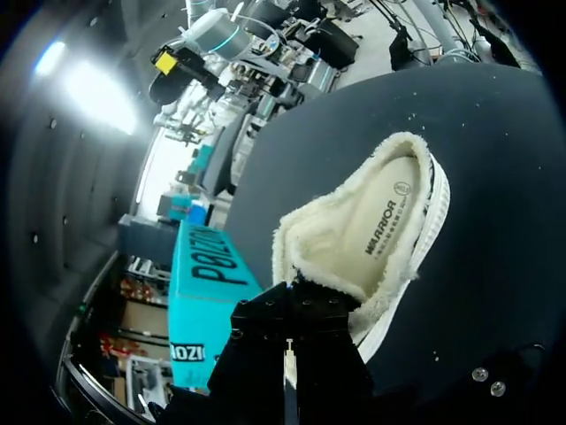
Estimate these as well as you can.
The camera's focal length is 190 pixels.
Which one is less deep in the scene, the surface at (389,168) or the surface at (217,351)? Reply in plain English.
The surface at (389,168) sits closer.
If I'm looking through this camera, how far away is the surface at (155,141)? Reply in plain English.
Roughly 138.7 inches from the viewpoint.
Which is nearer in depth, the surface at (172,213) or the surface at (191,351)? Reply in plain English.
Should be the surface at (191,351).
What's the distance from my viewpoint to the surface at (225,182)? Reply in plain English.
Around 45.2 inches.
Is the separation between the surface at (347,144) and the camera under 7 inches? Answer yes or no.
No
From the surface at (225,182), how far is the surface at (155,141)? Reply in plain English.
That's roughly 166.9 inches.
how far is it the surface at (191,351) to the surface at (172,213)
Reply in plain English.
I get 64.4 inches.
